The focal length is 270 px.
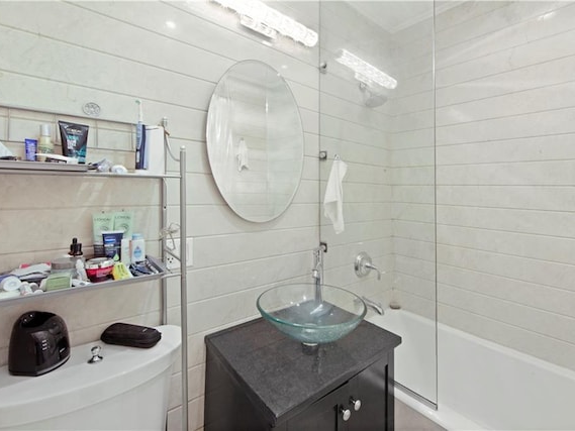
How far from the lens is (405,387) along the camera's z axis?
1.44 m

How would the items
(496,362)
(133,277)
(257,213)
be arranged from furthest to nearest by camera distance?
1. (496,362)
2. (257,213)
3. (133,277)

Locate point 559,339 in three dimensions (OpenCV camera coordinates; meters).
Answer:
(1.53, 0.70, 1.50)

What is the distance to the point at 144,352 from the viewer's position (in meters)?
0.88

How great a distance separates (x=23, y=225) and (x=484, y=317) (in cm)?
237

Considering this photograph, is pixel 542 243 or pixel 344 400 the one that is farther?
pixel 542 243

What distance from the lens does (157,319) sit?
1.08 metres

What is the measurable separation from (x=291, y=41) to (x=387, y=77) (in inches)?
30.2

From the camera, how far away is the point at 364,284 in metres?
1.86

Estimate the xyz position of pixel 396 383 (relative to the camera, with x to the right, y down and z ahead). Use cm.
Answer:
(60, 91, 147)

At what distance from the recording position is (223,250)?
1.27 metres

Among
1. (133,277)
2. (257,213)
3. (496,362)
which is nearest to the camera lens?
(133,277)

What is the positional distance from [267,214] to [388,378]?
93 cm

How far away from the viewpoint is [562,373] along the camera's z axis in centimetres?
144

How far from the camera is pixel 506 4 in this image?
1618mm

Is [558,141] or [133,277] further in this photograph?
[558,141]

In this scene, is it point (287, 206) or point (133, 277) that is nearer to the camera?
point (133, 277)

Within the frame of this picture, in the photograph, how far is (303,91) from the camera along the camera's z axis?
1.56 m

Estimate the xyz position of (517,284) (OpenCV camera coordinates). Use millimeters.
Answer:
(1416, 422, 1641)

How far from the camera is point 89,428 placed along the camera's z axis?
29.2 inches

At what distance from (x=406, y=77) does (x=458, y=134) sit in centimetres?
53

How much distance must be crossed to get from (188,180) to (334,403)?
101 centimetres

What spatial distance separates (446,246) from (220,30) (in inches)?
75.7
